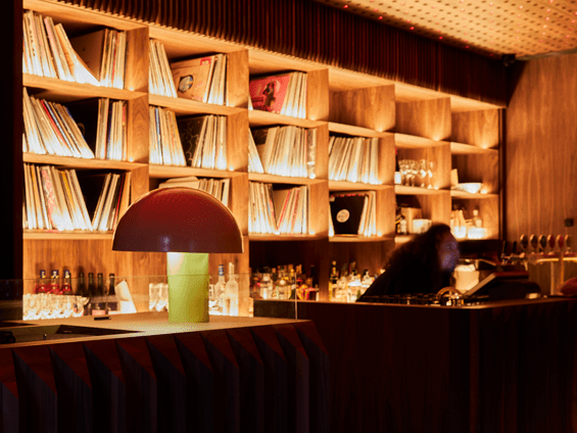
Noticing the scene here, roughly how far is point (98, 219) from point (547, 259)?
3.19m

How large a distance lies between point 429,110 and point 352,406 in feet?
11.3

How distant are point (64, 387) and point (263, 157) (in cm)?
344

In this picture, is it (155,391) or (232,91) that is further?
(232,91)

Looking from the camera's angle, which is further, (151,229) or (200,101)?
(200,101)

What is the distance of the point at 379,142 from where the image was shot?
5.71 m

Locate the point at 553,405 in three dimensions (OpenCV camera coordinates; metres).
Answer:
(1.05, 0.76, 3.52)

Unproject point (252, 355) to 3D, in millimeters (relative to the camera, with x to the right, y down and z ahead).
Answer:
(-90, 342, 2073)

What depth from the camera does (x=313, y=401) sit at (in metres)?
2.26

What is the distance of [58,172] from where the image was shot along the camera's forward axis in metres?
3.83

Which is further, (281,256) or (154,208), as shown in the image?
(281,256)

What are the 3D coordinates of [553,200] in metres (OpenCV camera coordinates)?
(1.96, -0.12, 6.60)

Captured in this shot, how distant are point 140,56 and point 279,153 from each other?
124 centimetres

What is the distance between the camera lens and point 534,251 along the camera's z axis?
5.85 meters

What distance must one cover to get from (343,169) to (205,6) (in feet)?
5.21

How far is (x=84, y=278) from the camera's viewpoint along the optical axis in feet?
12.1

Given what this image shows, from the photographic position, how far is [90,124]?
13.2ft

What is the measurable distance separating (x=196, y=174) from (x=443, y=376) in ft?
6.15

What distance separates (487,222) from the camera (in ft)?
22.2

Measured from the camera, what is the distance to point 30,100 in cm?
366

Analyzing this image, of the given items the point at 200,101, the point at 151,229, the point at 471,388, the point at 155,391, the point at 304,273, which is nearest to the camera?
the point at 155,391

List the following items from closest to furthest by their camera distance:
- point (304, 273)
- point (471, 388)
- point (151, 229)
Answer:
1. point (151, 229)
2. point (471, 388)
3. point (304, 273)

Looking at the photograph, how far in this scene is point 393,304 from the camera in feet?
10.6
